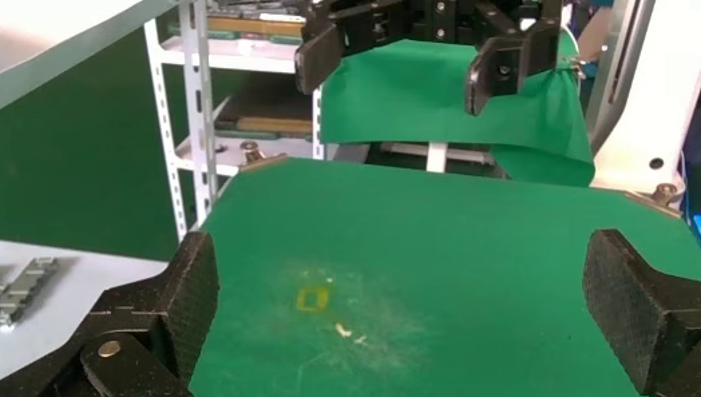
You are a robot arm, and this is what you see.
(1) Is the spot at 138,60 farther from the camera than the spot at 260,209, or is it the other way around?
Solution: The spot at 138,60 is farther.
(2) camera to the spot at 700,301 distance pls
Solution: It's 0.120 meters away.
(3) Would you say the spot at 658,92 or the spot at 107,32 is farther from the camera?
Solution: The spot at 658,92.
